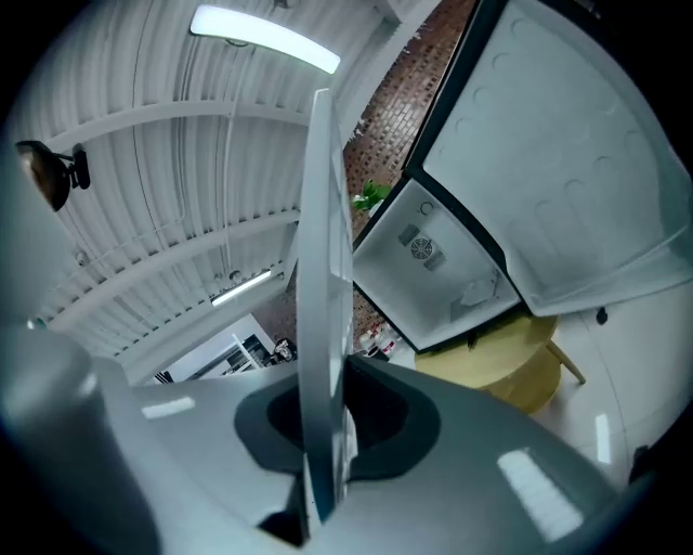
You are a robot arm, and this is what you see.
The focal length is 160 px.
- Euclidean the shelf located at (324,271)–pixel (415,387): 0.067 m.
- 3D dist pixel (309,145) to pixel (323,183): 0.028 m.
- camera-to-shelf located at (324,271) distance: 0.066 m.
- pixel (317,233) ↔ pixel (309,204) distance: 0.015 m.
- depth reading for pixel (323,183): 0.072 m.
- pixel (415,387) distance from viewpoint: 0.062 m.
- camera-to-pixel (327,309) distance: 0.064 m.
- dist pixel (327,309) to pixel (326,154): 0.077 m.
